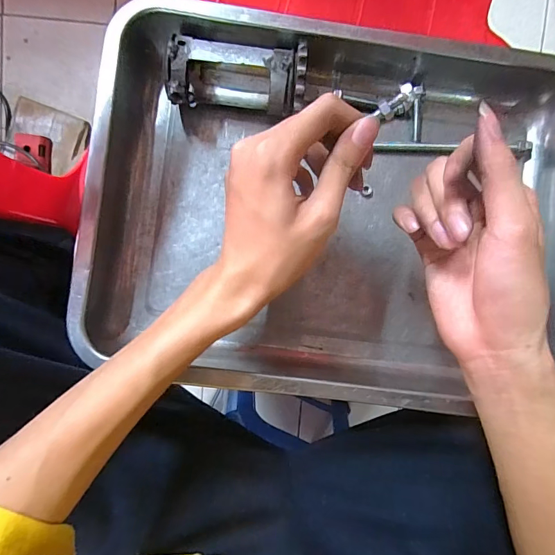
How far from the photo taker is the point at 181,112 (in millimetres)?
324

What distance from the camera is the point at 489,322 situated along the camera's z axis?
0.685 feet

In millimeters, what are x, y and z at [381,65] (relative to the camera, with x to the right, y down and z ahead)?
(93, -188, 334)

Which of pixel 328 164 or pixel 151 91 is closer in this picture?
pixel 328 164

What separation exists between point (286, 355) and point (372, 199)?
0.158m

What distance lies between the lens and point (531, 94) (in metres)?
0.323

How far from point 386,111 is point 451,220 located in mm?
70

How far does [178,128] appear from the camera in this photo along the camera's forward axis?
0.326 meters

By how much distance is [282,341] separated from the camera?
32.6 centimetres

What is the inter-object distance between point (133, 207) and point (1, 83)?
2.057 ft

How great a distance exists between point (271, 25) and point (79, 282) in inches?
9.87

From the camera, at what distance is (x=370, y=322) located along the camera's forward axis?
332 mm

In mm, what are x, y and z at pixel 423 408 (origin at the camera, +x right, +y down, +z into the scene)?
(112, 101, 289)

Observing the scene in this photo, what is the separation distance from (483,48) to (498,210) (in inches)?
7.22

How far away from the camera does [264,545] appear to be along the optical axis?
1.108ft

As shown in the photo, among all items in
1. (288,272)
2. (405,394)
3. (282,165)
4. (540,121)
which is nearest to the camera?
(282,165)

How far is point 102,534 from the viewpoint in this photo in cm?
30.8

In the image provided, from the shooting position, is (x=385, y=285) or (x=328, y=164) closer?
(x=328, y=164)

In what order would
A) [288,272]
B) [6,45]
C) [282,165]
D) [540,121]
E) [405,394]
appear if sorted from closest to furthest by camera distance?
[282,165] → [288,272] → [405,394] → [540,121] → [6,45]

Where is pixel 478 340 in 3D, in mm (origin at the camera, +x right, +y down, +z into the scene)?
(117, 37, 218)

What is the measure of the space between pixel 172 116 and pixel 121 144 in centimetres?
5.5

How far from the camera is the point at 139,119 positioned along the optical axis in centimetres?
31.2

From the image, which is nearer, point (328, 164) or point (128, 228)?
point (328, 164)
